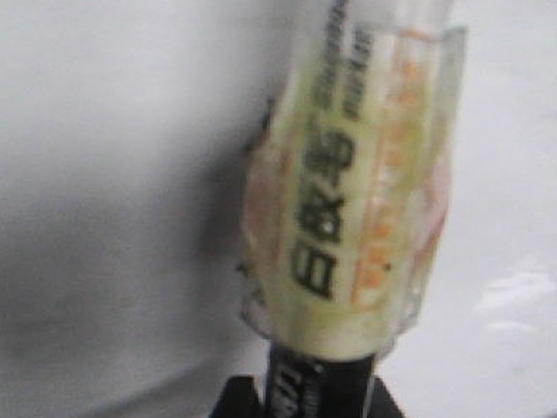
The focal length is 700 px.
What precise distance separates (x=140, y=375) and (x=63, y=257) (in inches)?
1.20

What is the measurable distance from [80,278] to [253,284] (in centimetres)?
4.0

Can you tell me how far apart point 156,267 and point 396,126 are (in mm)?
62

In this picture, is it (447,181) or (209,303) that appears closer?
(447,181)

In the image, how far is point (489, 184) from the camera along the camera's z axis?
131mm

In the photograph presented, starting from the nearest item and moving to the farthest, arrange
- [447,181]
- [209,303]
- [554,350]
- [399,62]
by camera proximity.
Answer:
[399,62] < [447,181] < [209,303] < [554,350]

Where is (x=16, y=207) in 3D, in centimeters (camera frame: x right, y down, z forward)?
(-4.0, 0.0, 10.9)

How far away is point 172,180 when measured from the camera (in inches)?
4.51

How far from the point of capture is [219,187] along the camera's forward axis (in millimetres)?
117

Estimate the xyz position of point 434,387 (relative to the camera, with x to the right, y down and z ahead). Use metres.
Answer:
(0.035, 0.040, 0.156)

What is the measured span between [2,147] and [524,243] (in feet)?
0.322

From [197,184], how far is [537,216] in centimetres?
6.8

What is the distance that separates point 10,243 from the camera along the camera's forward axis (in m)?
0.112

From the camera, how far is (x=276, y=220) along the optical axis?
8.3 centimetres

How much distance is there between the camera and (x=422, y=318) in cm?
14.5

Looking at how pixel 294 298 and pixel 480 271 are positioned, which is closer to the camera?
pixel 294 298

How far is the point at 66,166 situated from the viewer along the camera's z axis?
0.109 meters

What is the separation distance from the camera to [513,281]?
0.146 metres

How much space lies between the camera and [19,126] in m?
0.104

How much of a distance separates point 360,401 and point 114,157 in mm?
53

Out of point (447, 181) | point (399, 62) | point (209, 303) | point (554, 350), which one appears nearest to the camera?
point (399, 62)

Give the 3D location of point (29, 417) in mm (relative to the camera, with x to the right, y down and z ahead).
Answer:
(-46, 38, 131)

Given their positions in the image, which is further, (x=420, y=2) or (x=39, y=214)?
(x=39, y=214)
